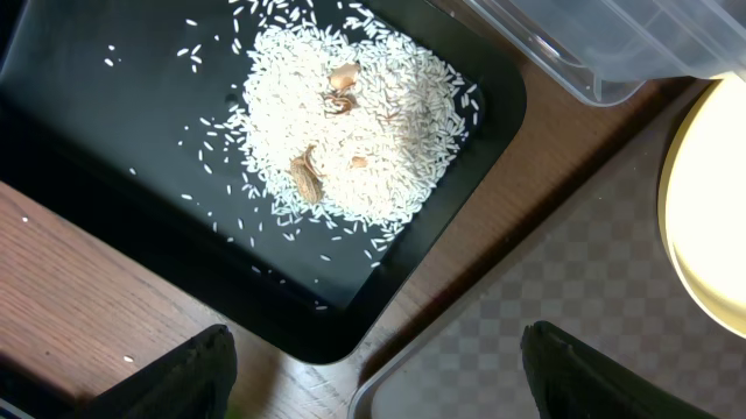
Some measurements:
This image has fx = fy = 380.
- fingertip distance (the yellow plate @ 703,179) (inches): 9
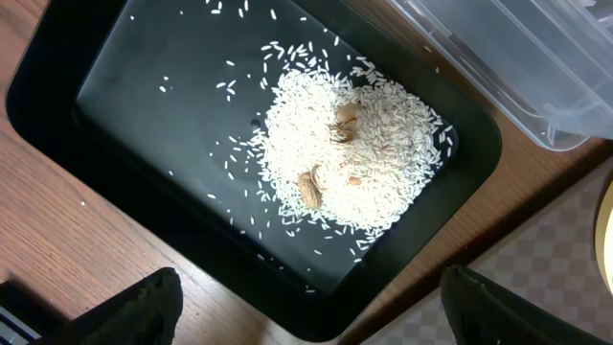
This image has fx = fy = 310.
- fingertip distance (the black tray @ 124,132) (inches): 8
